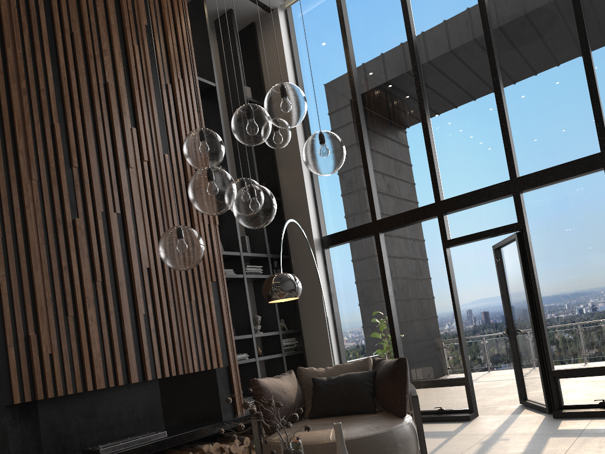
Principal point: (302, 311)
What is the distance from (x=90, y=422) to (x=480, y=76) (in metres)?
5.47

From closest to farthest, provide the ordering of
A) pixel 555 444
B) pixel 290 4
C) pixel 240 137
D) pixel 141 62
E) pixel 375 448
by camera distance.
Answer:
pixel 240 137, pixel 375 448, pixel 555 444, pixel 141 62, pixel 290 4

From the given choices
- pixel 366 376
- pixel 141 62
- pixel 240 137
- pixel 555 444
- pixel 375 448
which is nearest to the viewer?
pixel 240 137

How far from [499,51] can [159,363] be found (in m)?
4.89

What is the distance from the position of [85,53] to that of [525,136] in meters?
4.51

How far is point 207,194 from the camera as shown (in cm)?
246

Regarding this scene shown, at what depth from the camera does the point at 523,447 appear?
4.29 m

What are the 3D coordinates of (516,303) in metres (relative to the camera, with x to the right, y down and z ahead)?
(2.49, -0.09, 6.00)

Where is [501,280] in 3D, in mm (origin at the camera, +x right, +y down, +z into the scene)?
(2427, -375, 6312)

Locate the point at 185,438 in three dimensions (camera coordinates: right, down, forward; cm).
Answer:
(-111, 121, 491)

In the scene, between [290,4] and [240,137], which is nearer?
[240,137]

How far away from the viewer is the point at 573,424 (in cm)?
483

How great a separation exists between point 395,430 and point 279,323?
9.75ft

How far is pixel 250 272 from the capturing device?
6.57 metres

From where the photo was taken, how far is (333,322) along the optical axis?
6.98 m

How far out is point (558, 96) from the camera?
5.29 m

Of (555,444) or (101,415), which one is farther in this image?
(101,415)

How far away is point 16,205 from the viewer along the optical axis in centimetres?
418

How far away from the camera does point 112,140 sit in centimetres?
501

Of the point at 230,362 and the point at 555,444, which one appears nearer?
the point at 555,444

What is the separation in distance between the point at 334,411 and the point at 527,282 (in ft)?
8.37

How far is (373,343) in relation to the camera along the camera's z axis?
22.1 ft

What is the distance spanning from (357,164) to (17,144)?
13.1ft
